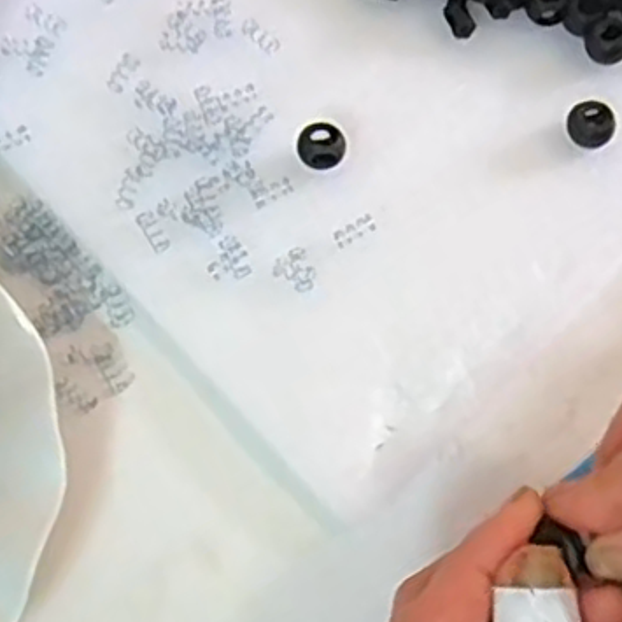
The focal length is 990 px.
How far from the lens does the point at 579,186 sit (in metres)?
0.368

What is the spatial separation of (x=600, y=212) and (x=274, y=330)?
5.10 inches

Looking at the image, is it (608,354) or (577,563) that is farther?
(608,354)

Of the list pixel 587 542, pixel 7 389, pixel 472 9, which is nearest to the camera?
pixel 587 542

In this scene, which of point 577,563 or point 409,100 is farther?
point 409,100

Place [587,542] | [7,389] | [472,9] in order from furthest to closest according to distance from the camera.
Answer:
[472,9] > [7,389] > [587,542]

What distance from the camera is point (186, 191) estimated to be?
0.376 meters

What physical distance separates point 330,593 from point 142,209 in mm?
156

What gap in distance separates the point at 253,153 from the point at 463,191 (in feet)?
0.268

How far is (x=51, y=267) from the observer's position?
15.04 inches

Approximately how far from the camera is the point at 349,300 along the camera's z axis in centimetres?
36.0

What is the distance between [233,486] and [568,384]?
126 millimetres

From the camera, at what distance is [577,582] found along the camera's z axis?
263 millimetres

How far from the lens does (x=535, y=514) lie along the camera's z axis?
0.265 m

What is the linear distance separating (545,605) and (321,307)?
14.4 centimetres

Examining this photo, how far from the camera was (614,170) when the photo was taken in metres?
0.369

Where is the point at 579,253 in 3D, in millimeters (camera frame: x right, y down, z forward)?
(100, -21, 360)

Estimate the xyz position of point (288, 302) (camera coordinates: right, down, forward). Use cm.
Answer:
(-0.8, -0.3, 36.1)

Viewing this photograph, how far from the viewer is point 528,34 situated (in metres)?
0.391

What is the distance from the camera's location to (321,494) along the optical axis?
346 mm

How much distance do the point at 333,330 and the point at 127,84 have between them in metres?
0.131

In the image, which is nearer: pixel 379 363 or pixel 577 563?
pixel 577 563

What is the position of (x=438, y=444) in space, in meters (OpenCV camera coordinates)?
(0.046, 0.047, 0.349)
